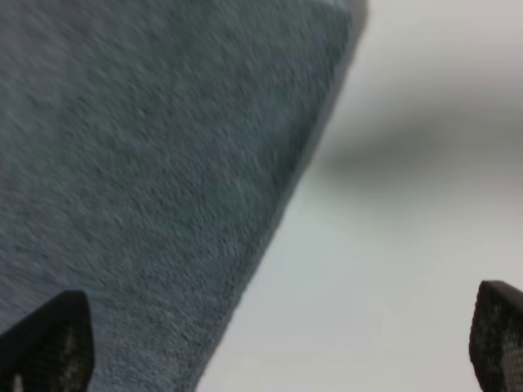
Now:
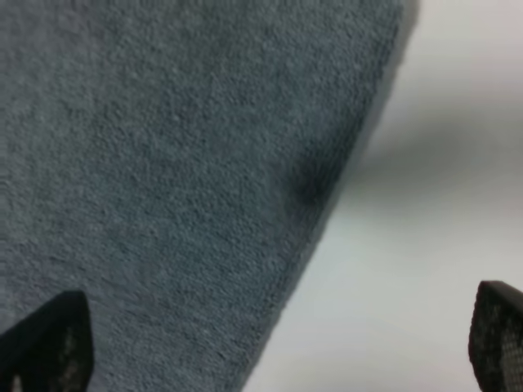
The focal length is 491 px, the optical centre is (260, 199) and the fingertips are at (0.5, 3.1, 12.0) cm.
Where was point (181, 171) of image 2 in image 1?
[145, 163]
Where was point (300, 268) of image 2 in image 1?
[259, 252]
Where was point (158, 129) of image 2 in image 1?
[122, 122]
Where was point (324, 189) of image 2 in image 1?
[281, 179]
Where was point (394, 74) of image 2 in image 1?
[345, 74]
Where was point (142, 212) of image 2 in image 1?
[107, 202]
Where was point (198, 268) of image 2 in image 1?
[161, 254]
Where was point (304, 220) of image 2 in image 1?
[262, 207]
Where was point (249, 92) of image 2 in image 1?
[211, 89]
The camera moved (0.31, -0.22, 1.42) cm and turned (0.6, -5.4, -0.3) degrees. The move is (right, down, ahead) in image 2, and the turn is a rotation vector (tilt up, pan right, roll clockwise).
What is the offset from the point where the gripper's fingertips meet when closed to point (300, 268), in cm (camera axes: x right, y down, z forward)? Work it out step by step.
Match in image 1: (259, 252)
Lens distortion: small
Corrected for the turn = (259, 252) rotated by (-0.6, 5.4, 0.3) degrees = (305, 258)
Shift in y = 258 - 268 = -10 px
Pixels from centre = 258 - 199 = 59 px
Depth = (focal length × move down - pixels from centre × move ahead) / shift = (491 × (-0.22) - 59 × 1.42) / (-10) = (-108.02 - 83.78) / (-10) = -191.8 / (-10) = 19.2 cm
Right of the camera = (x - centre x) × depth / focal length = (300 - 260) × 19.2 / 491 = 1.6 cm
Down from the camera = (y - centre y) × depth / focal length = (268 - 199) × 19.2 / 491 = 2.7 cm
From the fingertips = (right, down, depth) - fingertips = (1.6, 2.7, 19.2) - (0.5, 3.1, 12.0) = (1.1, -0.4, 7.2) cm
Is that point where the fingertips would close? no
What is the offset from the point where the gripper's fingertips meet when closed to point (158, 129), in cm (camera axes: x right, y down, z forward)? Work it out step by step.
Match in image 1: (122, 122)
Lens distortion: small, but the shift is too small to rely on once the turn is undone
Depth ≈ 18.0 cm
Right of the camera = (x - centre x) × depth / focal length = (158 - 260) × 18.0 / 491 = -3.7 cm
Down from the camera = (y - centre y) × depth / focal length = (129 - 199) × 18.0 / 491 = -2.6 cm
From the fingertips = (right, down, depth) - fingertips = (-3.7, -2.6, 18.0) - (0.5, 3.1, 12.0) = (-4.2, -5.7, 6.0) cm
Is that point where the fingertips would close? no
